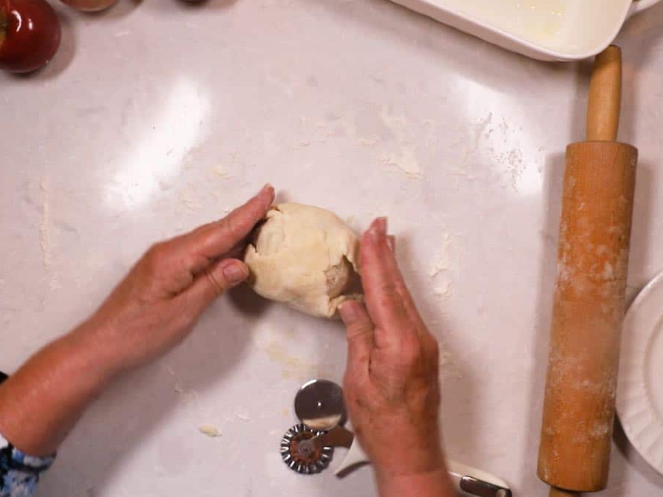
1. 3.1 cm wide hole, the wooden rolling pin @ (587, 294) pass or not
no
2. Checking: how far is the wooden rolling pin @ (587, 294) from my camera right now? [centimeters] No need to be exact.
about 61 cm
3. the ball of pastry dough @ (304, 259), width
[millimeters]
about 91 mm
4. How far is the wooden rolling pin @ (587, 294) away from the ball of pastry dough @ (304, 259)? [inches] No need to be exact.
about 8 in
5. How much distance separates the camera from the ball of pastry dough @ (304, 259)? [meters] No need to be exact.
about 0.59 m
